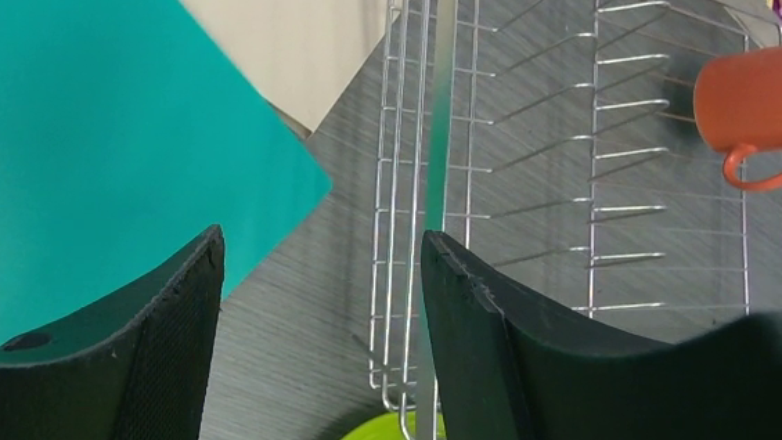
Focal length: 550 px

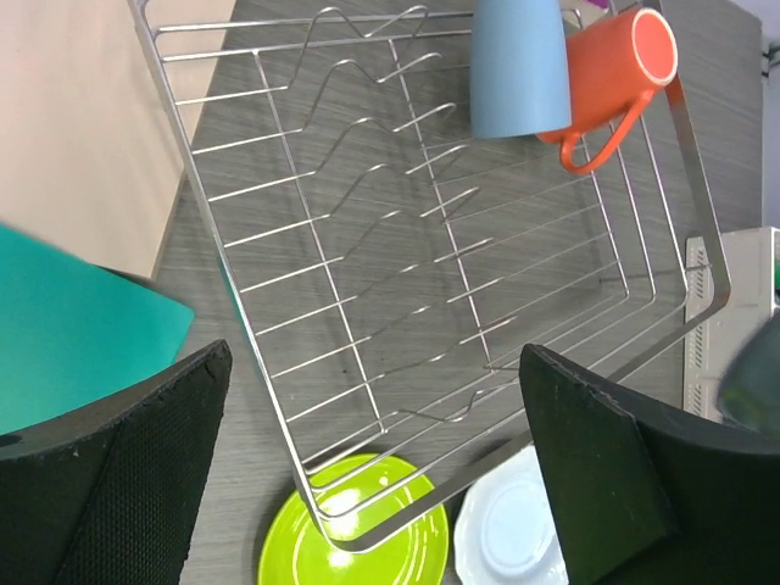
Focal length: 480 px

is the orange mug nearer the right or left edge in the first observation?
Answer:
right
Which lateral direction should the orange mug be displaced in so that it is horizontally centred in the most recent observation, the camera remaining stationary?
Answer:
left
